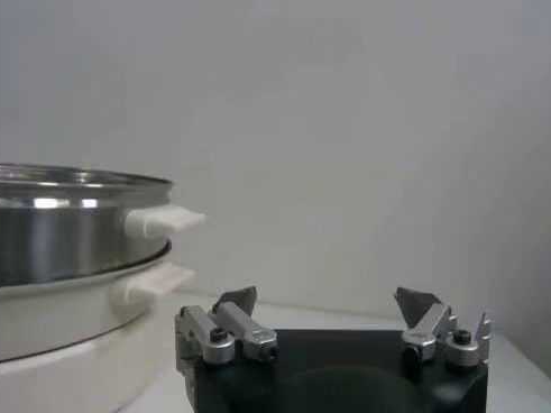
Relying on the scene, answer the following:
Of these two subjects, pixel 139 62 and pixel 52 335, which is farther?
pixel 139 62

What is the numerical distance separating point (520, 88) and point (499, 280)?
321 mm

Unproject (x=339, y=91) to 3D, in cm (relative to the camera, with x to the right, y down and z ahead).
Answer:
(11.0, -19.5, 62.7)

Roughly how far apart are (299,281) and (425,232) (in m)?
0.239

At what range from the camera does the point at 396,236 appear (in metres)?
0.630

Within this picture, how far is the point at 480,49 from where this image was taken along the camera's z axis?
57.2 centimetres

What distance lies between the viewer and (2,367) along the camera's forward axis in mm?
282

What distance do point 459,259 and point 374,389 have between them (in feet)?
1.865

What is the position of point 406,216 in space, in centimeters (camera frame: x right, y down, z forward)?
(22.7, 1.6, 62.4)

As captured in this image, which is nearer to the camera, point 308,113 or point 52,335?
point 52,335

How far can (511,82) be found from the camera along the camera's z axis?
1.864ft

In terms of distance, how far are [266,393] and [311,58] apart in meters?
0.603

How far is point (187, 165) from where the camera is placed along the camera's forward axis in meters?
0.700

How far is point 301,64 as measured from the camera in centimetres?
64.2

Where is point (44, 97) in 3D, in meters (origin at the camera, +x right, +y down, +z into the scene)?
(-0.433, -0.206, 0.743)

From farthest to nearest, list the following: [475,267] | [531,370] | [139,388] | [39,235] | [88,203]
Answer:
[475,267] → [531,370] → [139,388] → [88,203] → [39,235]

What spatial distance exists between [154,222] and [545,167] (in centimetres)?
60.5

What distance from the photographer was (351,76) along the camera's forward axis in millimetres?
620

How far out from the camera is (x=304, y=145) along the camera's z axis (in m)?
0.650

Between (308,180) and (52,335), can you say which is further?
(308,180)

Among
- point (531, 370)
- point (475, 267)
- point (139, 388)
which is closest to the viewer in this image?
point (139, 388)

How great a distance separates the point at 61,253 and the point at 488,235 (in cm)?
60.6

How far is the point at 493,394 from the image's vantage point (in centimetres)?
41.4
